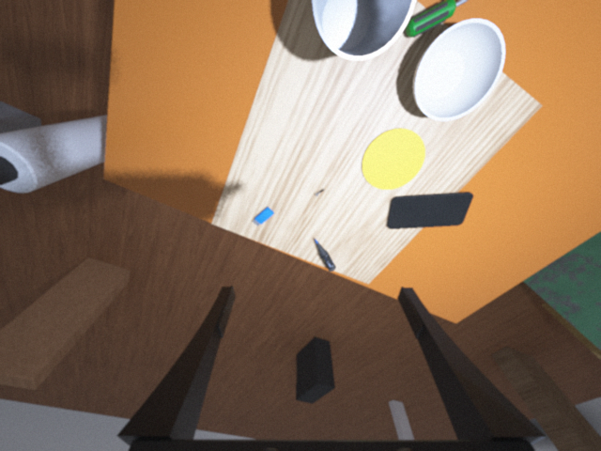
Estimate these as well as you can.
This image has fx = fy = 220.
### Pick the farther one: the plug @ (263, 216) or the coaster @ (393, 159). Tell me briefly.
The plug is the more distant one.

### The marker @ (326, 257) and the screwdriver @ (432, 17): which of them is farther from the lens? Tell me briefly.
the marker

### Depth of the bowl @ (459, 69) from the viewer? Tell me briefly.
Around 29.3 centimetres.

